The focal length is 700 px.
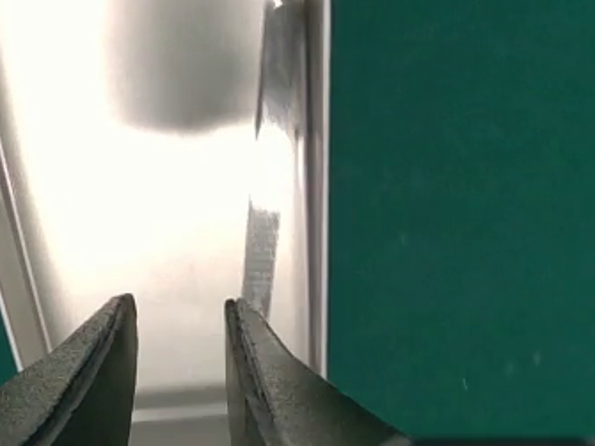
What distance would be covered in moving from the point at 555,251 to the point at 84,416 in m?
0.175

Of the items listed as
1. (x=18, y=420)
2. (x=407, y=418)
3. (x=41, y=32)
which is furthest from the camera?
(x=407, y=418)

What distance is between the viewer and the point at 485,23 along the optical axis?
0.629 ft

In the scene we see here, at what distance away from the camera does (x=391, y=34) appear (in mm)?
189

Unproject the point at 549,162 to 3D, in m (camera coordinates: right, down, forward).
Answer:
(0.073, -0.018, 0.214)

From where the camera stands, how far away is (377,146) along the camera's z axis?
0.667 ft

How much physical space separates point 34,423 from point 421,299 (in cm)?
16.7

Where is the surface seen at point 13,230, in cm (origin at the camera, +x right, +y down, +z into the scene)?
(-8.4, 0.2, 19.8)

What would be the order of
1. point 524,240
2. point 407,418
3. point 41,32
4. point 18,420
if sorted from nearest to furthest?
point 18,420 < point 41,32 < point 524,240 < point 407,418

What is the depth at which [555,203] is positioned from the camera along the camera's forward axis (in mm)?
221

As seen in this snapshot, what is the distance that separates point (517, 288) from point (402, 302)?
0.122 ft

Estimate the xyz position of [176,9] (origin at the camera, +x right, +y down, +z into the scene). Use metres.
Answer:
(-0.031, -0.055, 0.177)

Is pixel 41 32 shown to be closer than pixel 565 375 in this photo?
Yes

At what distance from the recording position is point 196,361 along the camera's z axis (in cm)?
23.0

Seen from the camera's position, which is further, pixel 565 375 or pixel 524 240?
pixel 565 375

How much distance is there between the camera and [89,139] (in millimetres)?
189

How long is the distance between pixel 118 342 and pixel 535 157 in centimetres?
14.0

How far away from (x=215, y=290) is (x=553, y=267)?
0.107m

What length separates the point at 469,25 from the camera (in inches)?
7.53

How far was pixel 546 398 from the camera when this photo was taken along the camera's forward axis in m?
0.259

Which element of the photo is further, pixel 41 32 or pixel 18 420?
pixel 41 32

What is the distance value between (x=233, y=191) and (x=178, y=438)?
0.089m

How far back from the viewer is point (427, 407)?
253 millimetres
